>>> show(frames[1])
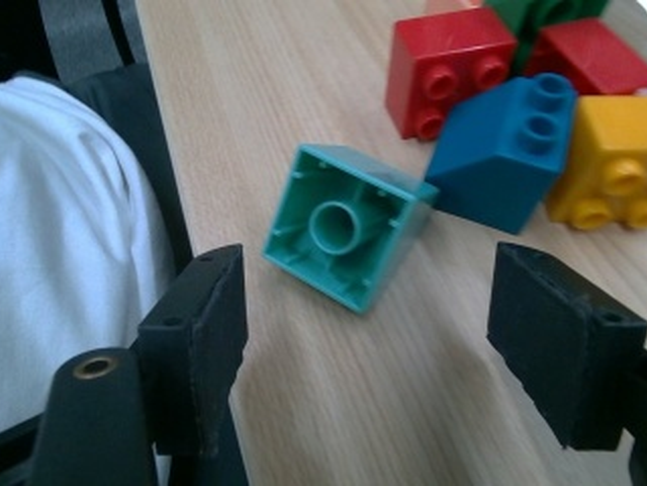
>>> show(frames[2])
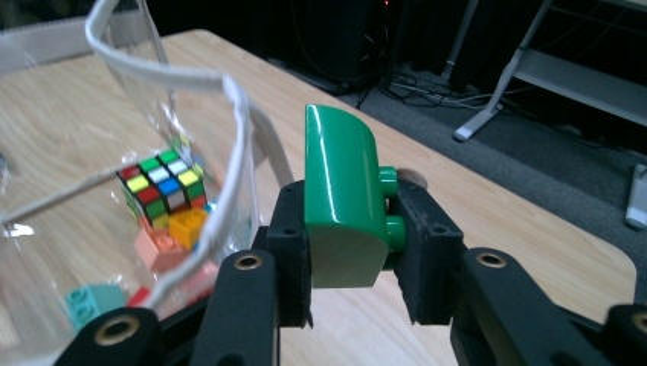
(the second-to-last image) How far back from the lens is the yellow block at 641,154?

About 4.1 inches.

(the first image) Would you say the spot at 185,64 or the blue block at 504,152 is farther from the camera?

The spot at 185,64.

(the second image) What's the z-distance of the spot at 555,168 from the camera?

About 62.8 inches.

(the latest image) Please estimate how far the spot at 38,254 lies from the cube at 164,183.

About 5.0 inches.

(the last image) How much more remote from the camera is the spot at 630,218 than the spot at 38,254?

About 41.1 inches.

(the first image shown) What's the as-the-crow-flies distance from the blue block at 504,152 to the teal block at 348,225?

About 1.7 inches.

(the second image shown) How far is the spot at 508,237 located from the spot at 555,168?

About 60.6 inches.

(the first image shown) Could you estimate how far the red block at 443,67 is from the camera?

About 4.9 inches.

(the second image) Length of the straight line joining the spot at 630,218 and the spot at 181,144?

About 68.0 inches.

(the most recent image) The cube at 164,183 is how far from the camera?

About 11.4 inches.

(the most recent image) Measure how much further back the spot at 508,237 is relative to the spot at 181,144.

About 2.0 inches.

